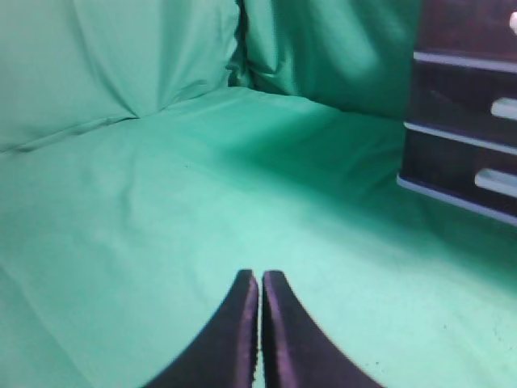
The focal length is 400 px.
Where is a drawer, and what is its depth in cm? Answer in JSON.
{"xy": [453, 97], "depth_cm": 47.4}
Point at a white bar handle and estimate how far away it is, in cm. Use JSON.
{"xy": [499, 182], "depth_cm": 44.9}
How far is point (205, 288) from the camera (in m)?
0.430
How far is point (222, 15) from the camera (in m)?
0.970
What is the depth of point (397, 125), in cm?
76.6
